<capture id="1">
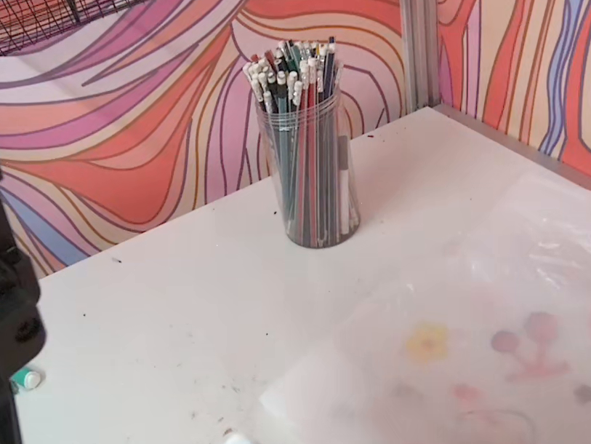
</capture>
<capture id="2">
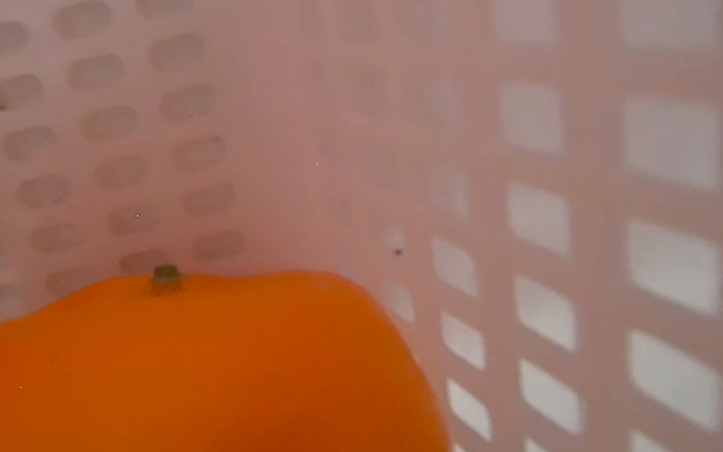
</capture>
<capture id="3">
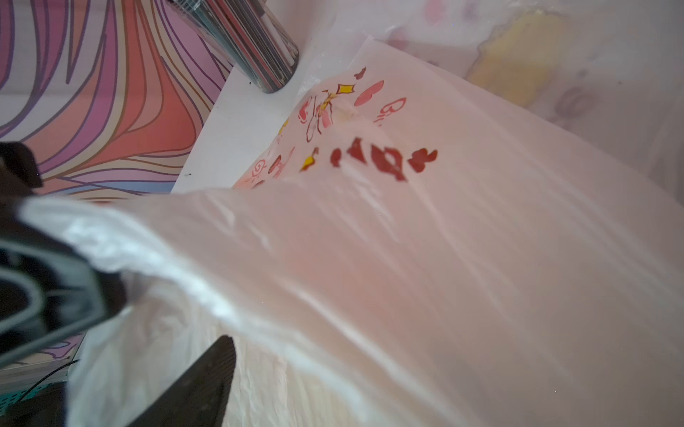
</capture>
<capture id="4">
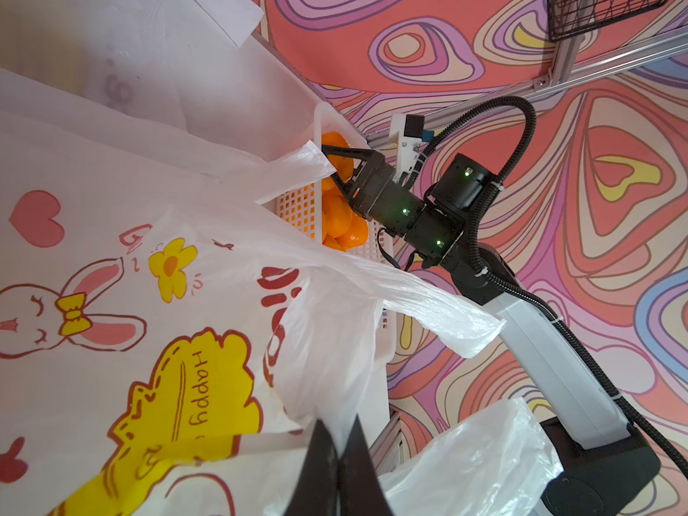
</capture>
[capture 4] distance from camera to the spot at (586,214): 62.9 centimeters
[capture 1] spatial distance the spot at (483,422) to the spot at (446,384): 3.5 centimeters
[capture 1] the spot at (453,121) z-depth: 65.6 centimeters
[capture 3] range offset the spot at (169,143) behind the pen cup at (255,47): 18.1 centimeters
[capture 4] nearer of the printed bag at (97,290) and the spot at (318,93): The printed bag at (97,290)
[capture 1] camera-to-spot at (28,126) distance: 56.3 centimeters
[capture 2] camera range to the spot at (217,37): 10.3 centimeters
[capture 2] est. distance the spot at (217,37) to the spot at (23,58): 3.5 centimeters
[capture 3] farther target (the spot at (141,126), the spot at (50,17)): The spot at (141,126)
